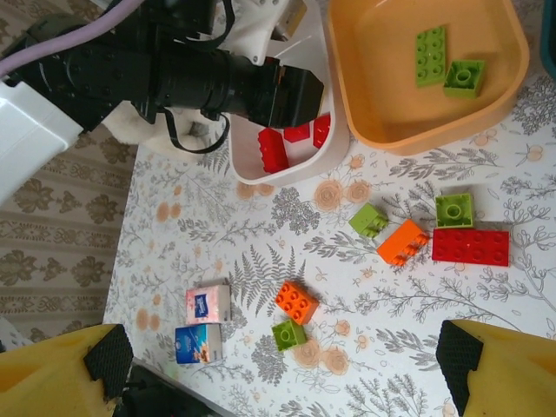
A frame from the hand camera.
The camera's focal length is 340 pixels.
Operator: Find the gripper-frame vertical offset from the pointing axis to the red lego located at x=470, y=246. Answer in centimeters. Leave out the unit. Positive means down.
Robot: +9.2
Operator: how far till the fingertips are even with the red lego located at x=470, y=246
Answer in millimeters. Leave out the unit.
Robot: 197
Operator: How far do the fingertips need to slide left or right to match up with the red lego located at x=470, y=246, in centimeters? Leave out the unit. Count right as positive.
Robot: +17.6
